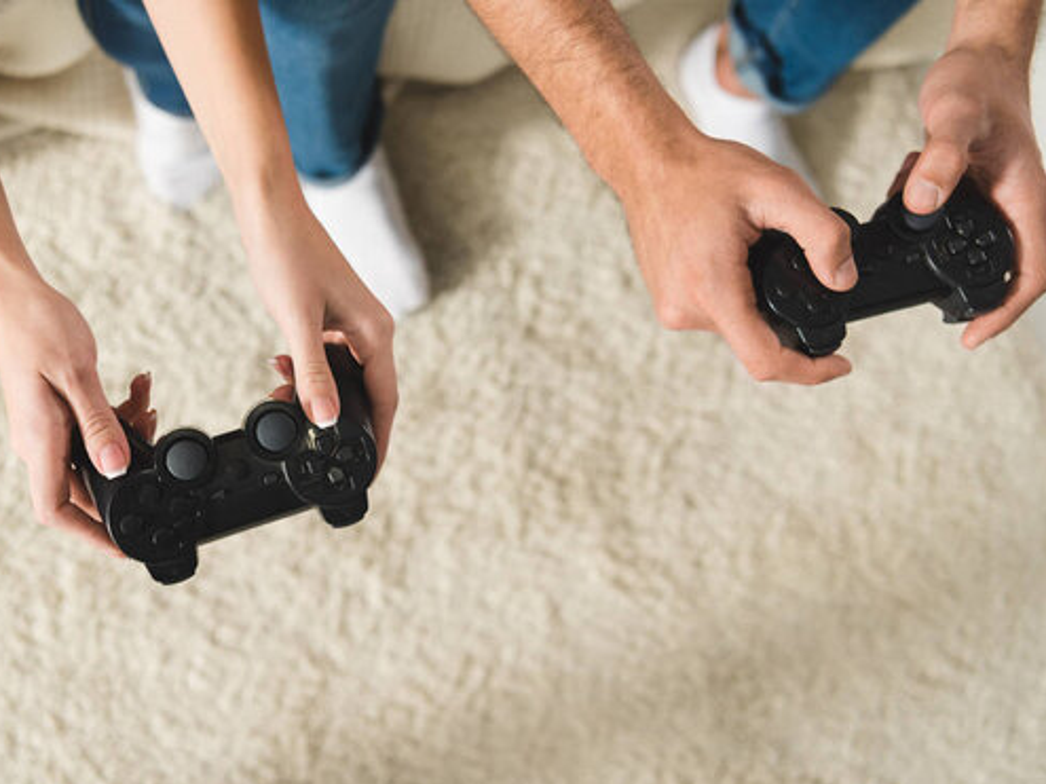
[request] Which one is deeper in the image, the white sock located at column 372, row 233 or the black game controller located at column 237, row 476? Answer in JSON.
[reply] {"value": "white sock"}
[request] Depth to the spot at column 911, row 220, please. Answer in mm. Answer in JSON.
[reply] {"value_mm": 747}
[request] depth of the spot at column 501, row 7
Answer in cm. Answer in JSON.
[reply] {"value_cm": 80.5}
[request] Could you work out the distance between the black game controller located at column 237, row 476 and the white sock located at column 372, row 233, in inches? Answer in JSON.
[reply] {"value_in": 14.0}
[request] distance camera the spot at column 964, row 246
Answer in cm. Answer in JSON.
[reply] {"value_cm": 74.7}
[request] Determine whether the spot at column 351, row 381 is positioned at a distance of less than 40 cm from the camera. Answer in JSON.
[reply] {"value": false}
